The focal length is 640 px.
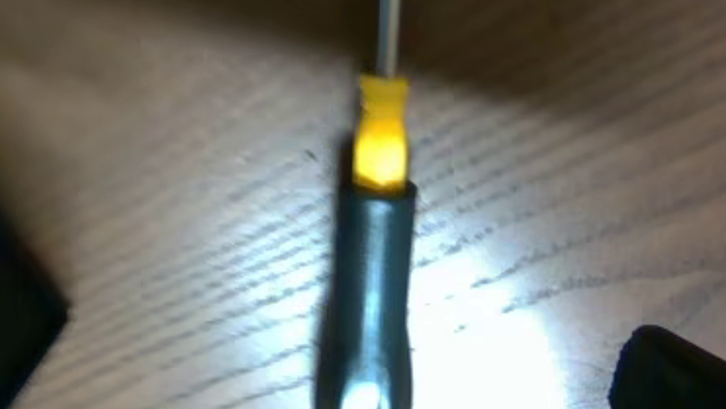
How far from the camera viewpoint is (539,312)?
0.539ft

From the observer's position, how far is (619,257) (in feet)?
0.525

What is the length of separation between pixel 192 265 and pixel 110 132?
0.128 feet

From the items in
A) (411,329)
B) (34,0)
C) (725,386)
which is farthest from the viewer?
(411,329)

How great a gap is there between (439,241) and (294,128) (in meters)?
0.044

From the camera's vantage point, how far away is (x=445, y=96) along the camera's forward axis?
145mm

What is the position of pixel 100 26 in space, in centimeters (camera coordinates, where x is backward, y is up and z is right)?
(-13.6, 4.1, -6.0)

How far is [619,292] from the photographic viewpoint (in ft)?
0.535

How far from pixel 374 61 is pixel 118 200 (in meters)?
0.071

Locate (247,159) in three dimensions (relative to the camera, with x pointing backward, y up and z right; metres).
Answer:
(-0.149, 0.011, -0.028)

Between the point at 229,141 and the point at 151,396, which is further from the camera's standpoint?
the point at 151,396

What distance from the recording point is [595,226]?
0.515 ft

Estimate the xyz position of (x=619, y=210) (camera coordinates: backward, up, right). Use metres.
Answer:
(-0.156, -0.001, 0.057)

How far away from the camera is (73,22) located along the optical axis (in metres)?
0.136

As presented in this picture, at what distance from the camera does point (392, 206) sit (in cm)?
13.7

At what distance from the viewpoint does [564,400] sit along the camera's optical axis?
17.3 cm

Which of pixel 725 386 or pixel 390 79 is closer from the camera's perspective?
pixel 725 386

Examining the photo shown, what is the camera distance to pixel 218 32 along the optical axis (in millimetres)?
138

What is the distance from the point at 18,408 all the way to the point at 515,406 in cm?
13.4

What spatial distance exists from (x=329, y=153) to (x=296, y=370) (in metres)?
0.059

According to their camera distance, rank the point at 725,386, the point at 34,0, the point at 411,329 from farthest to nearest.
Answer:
the point at 411,329 → the point at 34,0 → the point at 725,386

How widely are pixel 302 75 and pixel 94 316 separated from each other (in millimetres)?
84

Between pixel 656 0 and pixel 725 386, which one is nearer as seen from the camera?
pixel 725 386
